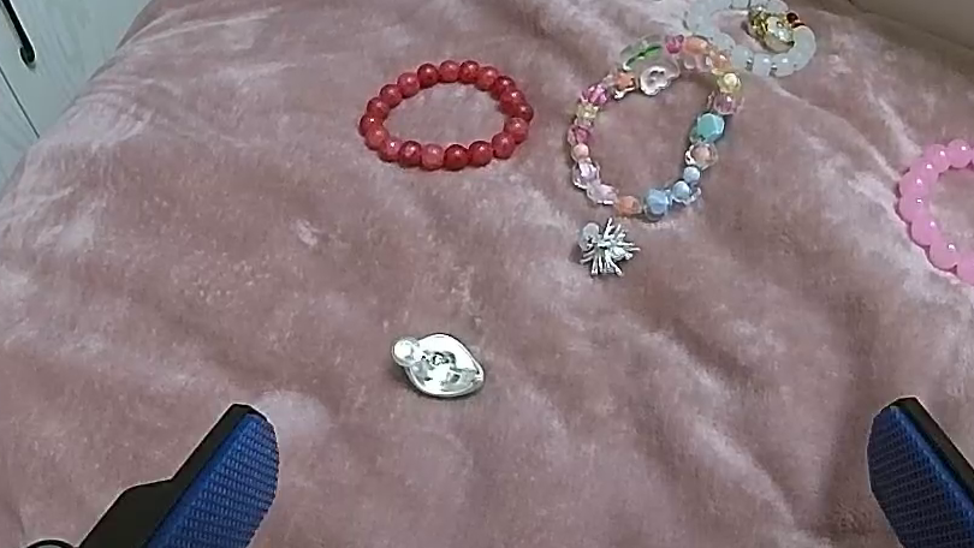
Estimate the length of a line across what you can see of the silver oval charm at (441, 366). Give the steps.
Real size ≈ 2.4 cm
Edges: (402, 372), (478, 361)
Size in the image = √((478 - 402)² + (372 - 361)²) = 77 px
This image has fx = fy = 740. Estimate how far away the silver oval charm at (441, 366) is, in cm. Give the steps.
Depth = focal length · real size / size in the image = 740 · 2.4 / 77 = 23.1 cm
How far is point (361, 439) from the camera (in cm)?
21.4
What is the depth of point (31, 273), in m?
0.257
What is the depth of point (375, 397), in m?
0.223
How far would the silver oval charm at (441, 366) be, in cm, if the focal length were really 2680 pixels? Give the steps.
Depth = focal length · real size / size in the image = 2680 · 2.4 / 77 = 83.5 cm
